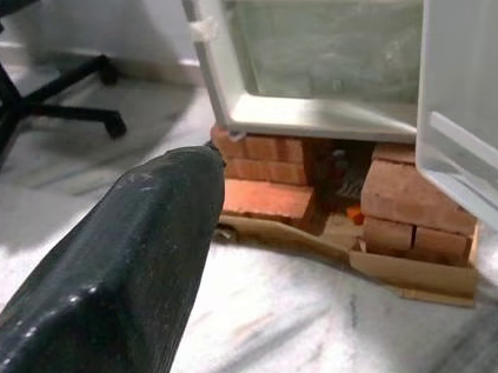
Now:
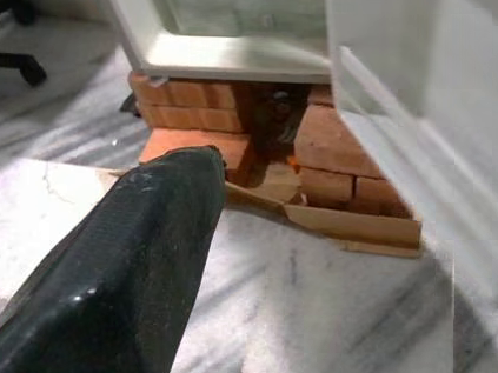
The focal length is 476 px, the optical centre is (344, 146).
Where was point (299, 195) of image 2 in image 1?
[359, 244]
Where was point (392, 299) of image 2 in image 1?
[449, 346]
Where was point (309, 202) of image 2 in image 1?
[369, 251]
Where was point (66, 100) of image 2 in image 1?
[144, 152]
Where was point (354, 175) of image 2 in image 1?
[415, 225]
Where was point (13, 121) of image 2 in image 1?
[97, 169]
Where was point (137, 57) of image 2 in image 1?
[223, 114]
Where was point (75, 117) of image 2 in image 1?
hidden
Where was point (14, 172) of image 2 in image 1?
hidden
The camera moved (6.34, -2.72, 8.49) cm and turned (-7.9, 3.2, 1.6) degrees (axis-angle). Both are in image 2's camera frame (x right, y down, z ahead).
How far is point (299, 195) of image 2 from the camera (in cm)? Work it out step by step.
Same point in image 1: (359, 244)
Lens distortion: small
Without the rotation = (359, 244) rotated by (7.9, -3.2, -1.6) degrees = (334, 177)
Disparity in x = 334 − 299 = 35 px
Pixels from centre = 334 − 344 = -10 px
Depth = (focal length × move right − pixels from centre × move ahead) ÷ disparity = (476 × 6.34 − (-10) × 8.49) ÷ 35 = (3017.84 − (-84.9)) ÷ 35 = 3102.74 ÷ 35 = 88.6 cm
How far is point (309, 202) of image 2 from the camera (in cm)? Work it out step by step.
Same point in image 1: (369, 251)
Lens distortion: small
Without the rotation = (369, 251) rotated by (7.9, -3.2, -1.6) degrees = (344, 183)
Disparity in x = 344 − 309 = 35 px
Pixels from centre = 344 − 344 = 0 px
Depth = (focal length × move right − pixels from centre × move ahead) ÷ disparity = (476 × 6.34 − 0 × 8.49) ÷ 35 = (3017.84 − 0) ÷ 35 = 3017.84 ÷ 35 = 86.2 cm
